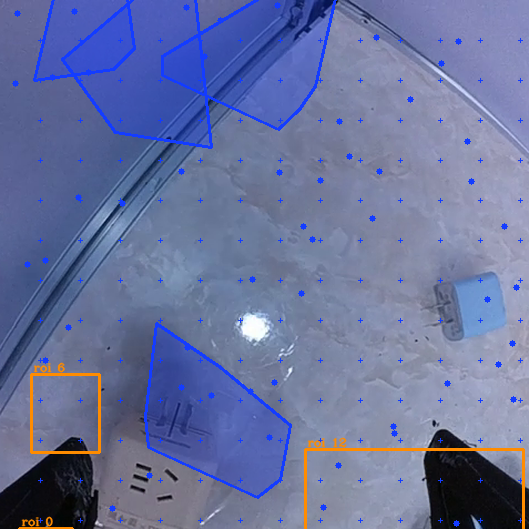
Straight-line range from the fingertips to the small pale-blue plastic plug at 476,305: 21.1 centimetres.
